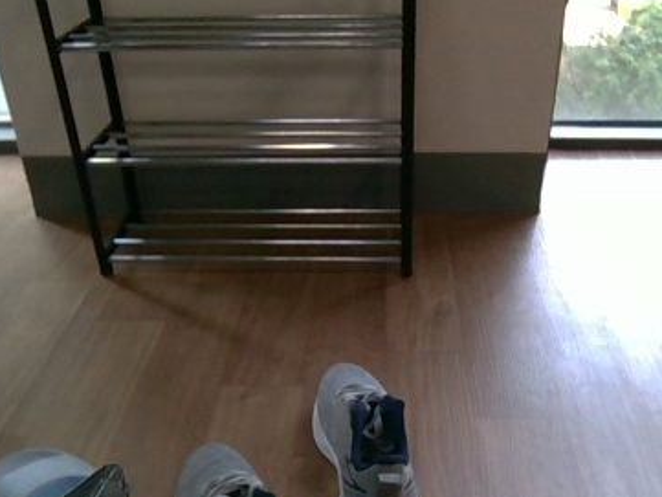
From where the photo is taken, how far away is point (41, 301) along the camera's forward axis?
1.152 metres

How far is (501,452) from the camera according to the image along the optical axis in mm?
825

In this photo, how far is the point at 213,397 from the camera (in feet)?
3.042

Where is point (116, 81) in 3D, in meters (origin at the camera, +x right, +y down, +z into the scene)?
(-0.355, -0.274, 1.270)

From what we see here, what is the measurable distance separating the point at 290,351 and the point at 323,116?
0.442 m

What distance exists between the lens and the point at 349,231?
53.19 inches

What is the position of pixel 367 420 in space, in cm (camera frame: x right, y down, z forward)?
(3.5, 16.5, 68.7)

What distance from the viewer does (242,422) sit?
2.894ft

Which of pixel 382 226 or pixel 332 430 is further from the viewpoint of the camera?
pixel 382 226

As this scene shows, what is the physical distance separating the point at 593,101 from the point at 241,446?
1361mm

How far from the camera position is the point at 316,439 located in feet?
2.664

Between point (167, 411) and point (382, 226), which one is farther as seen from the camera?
point (382, 226)

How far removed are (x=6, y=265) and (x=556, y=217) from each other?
1000 mm

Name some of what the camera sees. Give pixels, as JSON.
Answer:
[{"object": "shoe rack", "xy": [235, 81]}]

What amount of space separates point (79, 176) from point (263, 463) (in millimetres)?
652

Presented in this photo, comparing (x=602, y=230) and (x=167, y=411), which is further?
(x=602, y=230)

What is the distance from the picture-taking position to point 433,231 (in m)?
1.366

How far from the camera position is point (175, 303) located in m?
1.138
